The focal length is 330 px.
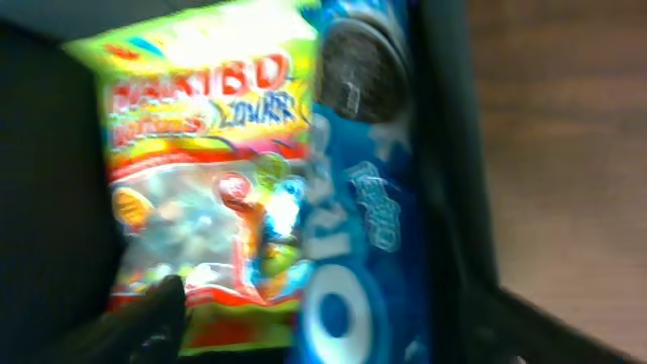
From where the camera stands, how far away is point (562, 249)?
15.7 centimetres

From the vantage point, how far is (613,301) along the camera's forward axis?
6.03 inches

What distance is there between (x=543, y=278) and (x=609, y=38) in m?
0.117

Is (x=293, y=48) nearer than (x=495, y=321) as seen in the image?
No

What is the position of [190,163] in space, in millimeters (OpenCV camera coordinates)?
(-66, -9, 166)

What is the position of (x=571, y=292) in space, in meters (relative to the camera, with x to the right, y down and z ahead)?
(0.121, 0.054, 0.157)

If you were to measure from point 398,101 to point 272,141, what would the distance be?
6.6 cm

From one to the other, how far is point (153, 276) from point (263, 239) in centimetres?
6.2

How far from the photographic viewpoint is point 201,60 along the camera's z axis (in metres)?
0.170

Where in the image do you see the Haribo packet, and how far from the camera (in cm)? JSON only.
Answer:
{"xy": [202, 152], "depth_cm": 16.5}

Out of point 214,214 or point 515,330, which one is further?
point 214,214

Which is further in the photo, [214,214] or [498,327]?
[214,214]

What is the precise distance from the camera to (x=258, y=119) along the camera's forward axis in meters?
0.163

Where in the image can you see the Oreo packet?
[360,202]

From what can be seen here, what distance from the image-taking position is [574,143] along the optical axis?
155 millimetres

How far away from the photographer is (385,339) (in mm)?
90

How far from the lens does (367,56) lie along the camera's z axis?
0.398ft

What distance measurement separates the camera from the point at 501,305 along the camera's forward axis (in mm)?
76

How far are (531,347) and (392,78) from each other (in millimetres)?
93
